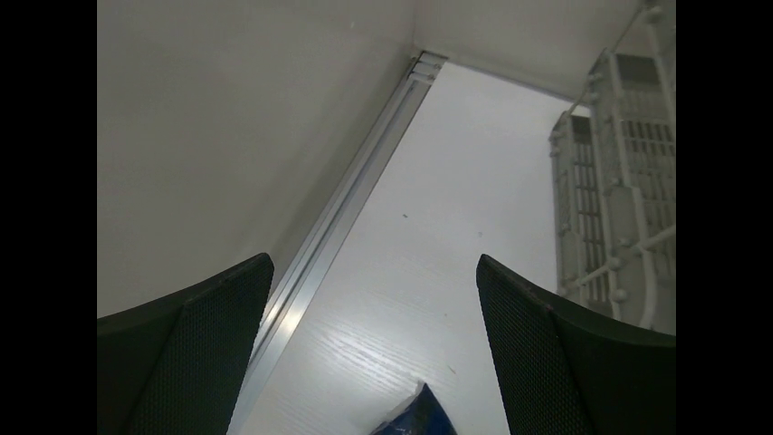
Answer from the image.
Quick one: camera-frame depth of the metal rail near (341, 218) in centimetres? roughly 47.9 cm
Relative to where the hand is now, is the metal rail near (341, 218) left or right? left
